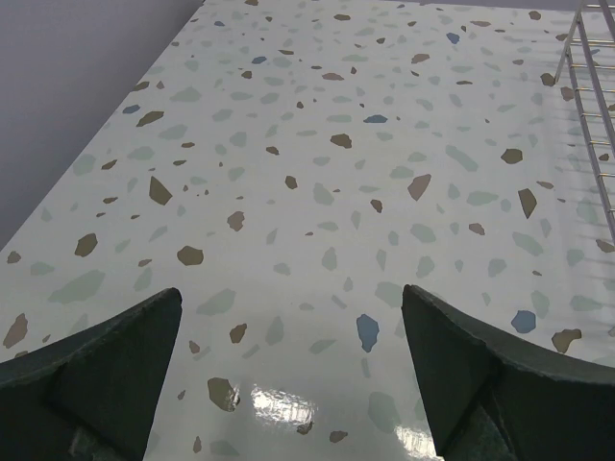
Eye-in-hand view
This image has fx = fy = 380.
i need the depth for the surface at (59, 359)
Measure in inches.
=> 3.2 inches
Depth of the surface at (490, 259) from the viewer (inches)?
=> 9.2 inches
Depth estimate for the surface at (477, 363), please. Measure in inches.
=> 3.4 inches
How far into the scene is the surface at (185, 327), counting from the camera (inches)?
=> 8.6 inches
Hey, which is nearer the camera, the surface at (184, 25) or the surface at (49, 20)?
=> The surface at (49, 20)
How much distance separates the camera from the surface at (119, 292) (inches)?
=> 9.2 inches
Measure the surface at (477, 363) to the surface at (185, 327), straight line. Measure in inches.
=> 6.9 inches
